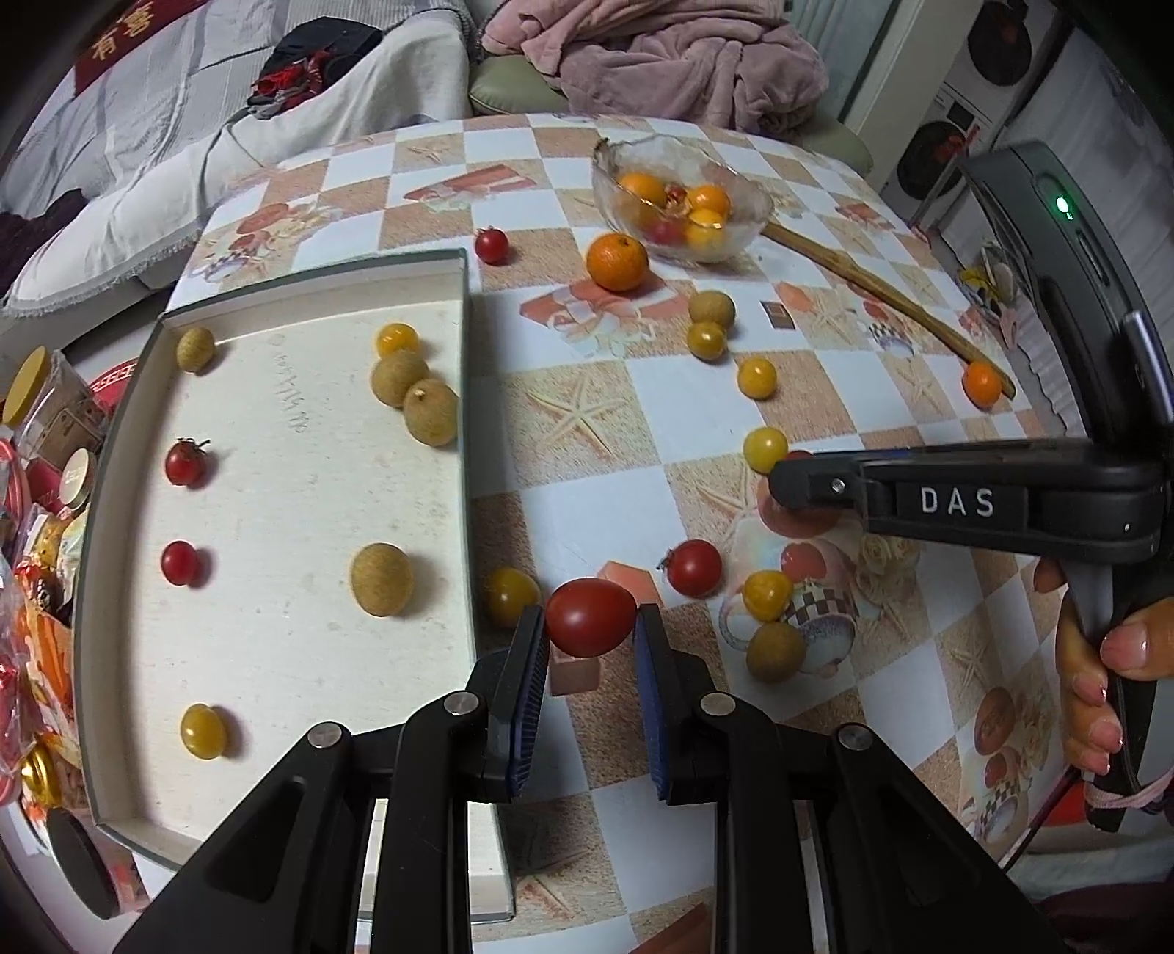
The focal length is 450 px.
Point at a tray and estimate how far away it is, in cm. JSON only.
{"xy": [320, 472], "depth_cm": 17.8}
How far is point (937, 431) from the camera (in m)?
0.252
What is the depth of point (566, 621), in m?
0.110
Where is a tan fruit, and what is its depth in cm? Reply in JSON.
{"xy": [430, 405], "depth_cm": 17.2}
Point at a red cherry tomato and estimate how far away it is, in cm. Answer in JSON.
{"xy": [588, 614], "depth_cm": 10.9}
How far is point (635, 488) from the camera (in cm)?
20.0
